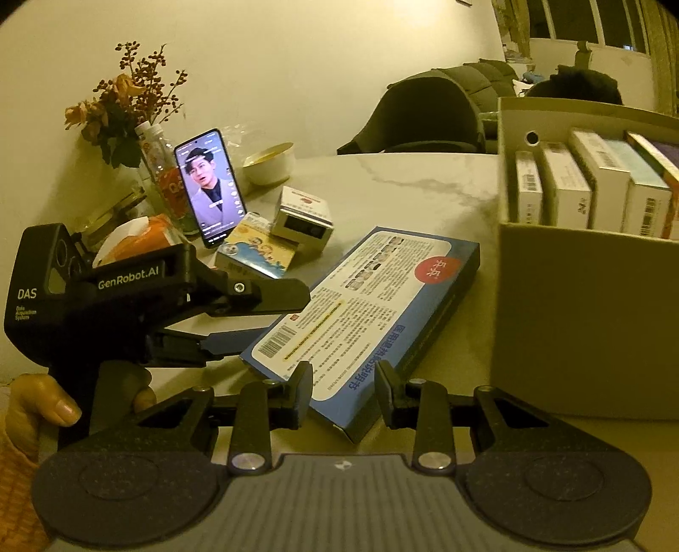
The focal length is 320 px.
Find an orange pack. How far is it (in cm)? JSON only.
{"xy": [140, 238], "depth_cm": 37.9}
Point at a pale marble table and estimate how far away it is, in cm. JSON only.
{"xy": [425, 183], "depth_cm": 40.5}
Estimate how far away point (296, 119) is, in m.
0.913
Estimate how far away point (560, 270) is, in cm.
8.6
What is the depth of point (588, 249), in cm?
7.6
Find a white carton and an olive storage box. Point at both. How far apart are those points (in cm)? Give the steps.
White carton: pixel (304, 217), depth: about 31.2 cm
Olive storage box: pixel (586, 319), depth: about 9.1 cm
Offset in the image plane: about 15.5 cm
Depth offset = 31.2 - 9.1 = 22.1 cm
Distance = sqrt(offset in the image plane^2 + depth offset^2) = sqrt(15.5^2 + 22.1^2) = 27.0 cm
